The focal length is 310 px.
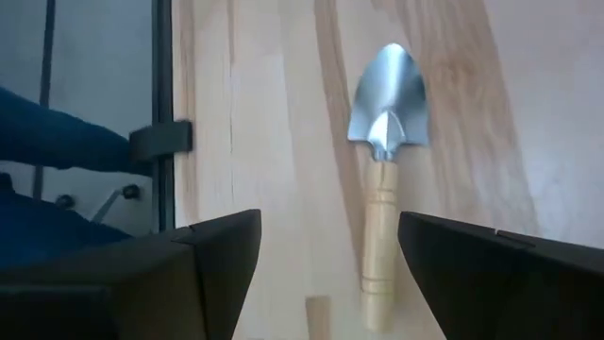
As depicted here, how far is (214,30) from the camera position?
0.25 meters

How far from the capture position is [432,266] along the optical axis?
9.0cm

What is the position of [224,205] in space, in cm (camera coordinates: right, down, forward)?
(-5.6, 2.4, 21.8)

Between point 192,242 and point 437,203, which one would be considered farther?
point 437,203

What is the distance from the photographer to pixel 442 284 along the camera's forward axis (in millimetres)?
86

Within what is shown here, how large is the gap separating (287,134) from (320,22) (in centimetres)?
8.4

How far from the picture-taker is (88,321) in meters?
0.04

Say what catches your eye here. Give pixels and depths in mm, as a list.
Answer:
- wooden-handled trowel [381, 170]: 177 mm

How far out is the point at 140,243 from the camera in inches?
2.56

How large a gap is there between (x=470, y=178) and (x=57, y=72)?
7.003ft

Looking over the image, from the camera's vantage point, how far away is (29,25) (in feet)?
5.97

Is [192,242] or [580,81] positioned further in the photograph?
[580,81]

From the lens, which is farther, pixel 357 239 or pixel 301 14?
pixel 301 14

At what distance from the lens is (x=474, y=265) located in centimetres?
7.4

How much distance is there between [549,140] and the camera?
16.2 centimetres

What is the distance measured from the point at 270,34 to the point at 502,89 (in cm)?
15.9

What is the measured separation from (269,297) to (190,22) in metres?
0.23

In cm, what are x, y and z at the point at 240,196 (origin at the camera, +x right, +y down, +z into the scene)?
(-4.4, 1.8, 21.5)
